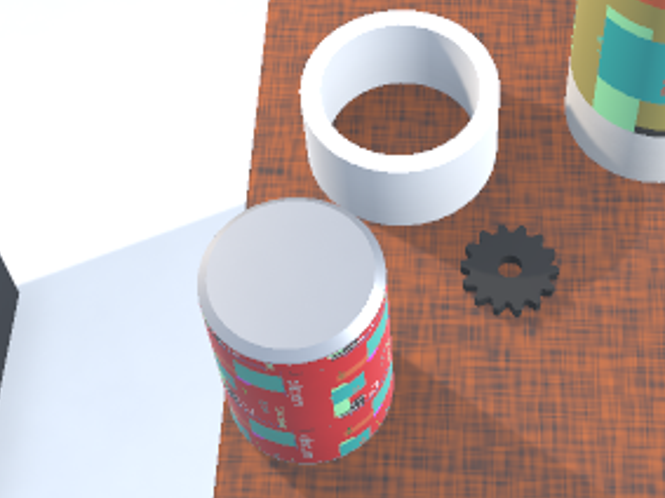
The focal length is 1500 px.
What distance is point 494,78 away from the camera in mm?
707

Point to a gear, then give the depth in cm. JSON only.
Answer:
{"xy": [508, 287], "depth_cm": 69.7}

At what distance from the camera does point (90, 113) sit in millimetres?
1531

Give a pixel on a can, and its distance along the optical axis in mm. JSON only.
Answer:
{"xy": [299, 327], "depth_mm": 579}

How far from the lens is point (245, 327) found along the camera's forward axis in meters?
0.581

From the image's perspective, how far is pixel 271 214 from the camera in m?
0.605

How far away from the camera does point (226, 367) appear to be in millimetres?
609

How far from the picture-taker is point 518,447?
66.6 centimetres

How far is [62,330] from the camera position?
4.634 feet
